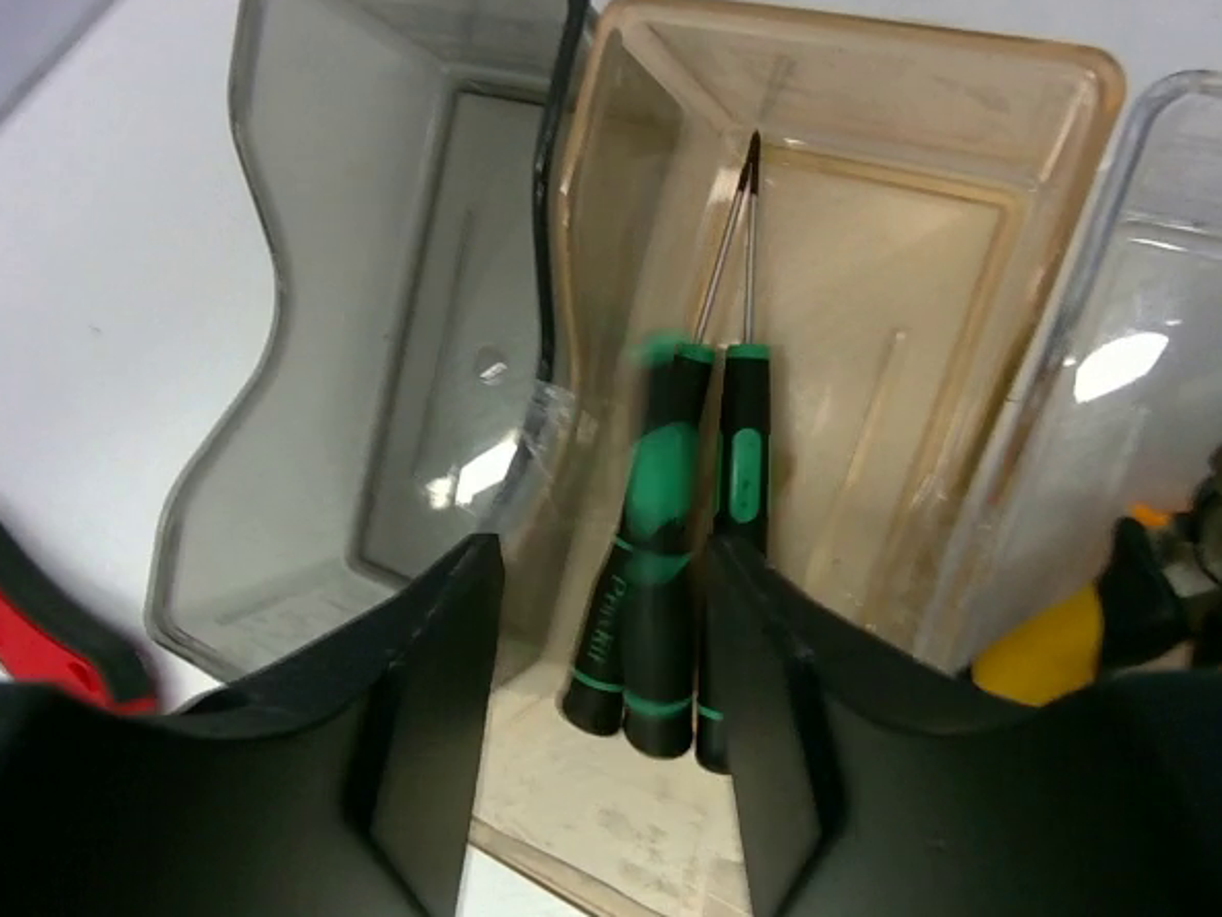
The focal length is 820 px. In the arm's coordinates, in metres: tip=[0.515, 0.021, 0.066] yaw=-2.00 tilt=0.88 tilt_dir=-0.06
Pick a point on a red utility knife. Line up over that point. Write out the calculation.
Red utility knife: at (42, 637)
Where the gripper would land: (667, 524)
Error right in the picture ≈ -0.236 m
Error up in the picture ≈ -0.055 m
Picture right, in the arm's axes = (cos(yaw), sin(yaw)) = (cos(-2.00), sin(-2.00)) = (-0.416, -0.909)
Picture up, in the arm's axes = (-sin(yaw), cos(yaw)) = (0.909, -0.416)
Move = error right · picture right + error up · picture up = -0.236 · (-0.416, -0.909) + (-0.055) · (0.909, -0.416) = (0.048, 0.237) m
Goal = tip + move = (0.515, 0.021) + (0.048, 0.237) = (0.563, 0.258) m
Length of the move = √(0.048² + 0.237²) = 0.242 m
Already lined up (within 0.02 m)? 0.242 ≥ 0.02, so no
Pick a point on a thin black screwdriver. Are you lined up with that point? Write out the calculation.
Thin black screwdriver: at (747, 380)
Where the gripper would land: (667, 524)
Error right in the picture ≈ 0.015 m
Error up in the picture ≈ 0.031 m
Picture right, in the arm's axes = (cos(yaw), sin(yaw)) = (cos(-2.00), sin(-2.00)) = (-0.416, -0.909)
Picture up, in the arm's axes = (-sin(yaw), cos(yaw)) = (0.909, -0.416)
Move = error right · picture right + error up · picture up = 0.015 · (-0.416, -0.909) + 0.031 · (0.909, -0.416) = (0.022, -0.027) m
Goal = tip + move = (0.515, 0.021) + (0.022, -0.027) = (0.537, -0.006) m
Length of the move = √(0.022² + (-0.027)²) = 0.035 m
Lined up (within 0.02 m)? 0.035 ≥ 0.02, so no
